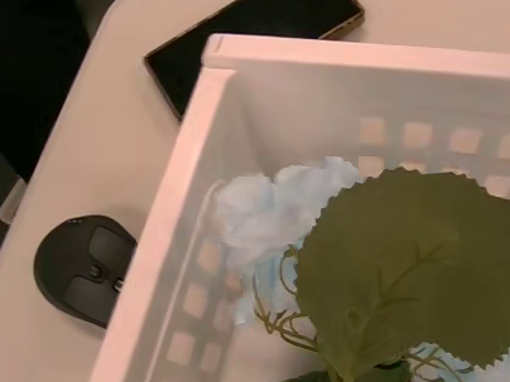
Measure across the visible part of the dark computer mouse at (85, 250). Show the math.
Physical span: about 6.8 cm
Edges: (63, 312), (98, 216)
Span in pixels = sqrt((98 - 63)^2 + (312 - 216)^2) = 102 px
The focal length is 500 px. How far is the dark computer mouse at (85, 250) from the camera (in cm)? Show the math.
Distance from the camera = focal length * physical span / span in pixels = 500 * 6.8 / 102 = 33.3 cm
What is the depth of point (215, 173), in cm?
26.4
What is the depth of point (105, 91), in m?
0.42
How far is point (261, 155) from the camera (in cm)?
31.6
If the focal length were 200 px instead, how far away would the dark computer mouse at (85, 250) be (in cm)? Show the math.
Distance from the camera = focal length * physical span / span in pixels = 200 * 6.8 / 102 = 13.3 cm
